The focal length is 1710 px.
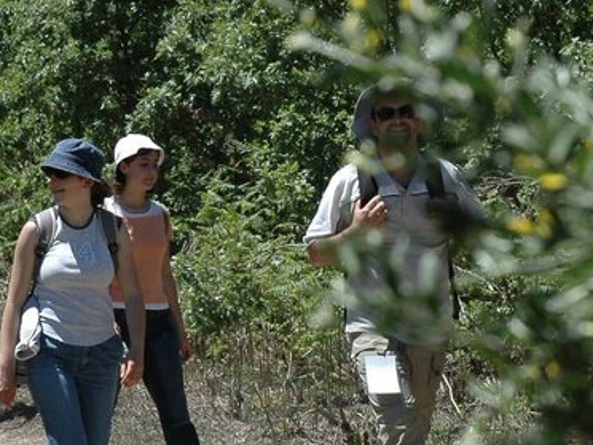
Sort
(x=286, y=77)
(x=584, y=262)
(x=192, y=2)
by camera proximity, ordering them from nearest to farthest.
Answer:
(x=584, y=262), (x=286, y=77), (x=192, y=2)

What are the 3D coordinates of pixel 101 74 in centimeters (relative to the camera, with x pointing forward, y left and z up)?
(1922, 217, 165)

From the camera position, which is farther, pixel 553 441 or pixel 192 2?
pixel 192 2

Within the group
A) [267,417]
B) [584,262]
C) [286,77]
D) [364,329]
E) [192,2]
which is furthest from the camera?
[192,2]

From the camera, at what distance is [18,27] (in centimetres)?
2054

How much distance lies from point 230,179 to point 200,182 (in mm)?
312

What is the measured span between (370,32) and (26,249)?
5829 millimetres

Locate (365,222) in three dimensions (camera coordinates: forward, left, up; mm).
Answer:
(6560, -266, 0)

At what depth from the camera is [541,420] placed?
1769 mm

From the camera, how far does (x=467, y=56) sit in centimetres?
170

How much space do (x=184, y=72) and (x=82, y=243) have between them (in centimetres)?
1009

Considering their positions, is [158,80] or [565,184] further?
[158,80]

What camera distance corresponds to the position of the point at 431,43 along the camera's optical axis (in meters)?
1.71

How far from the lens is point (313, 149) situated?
548 inches

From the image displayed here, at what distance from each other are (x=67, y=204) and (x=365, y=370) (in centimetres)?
158

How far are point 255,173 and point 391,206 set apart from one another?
8.54 metres

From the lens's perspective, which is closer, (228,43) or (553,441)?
(553,441)

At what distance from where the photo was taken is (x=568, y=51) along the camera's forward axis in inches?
423

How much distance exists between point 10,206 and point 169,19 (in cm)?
321

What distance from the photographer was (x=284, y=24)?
14584mm

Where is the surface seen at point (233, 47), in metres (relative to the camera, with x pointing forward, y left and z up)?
(15.65, 0.57, 1.59)

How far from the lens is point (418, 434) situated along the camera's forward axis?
699cm

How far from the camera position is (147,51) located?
1920cm
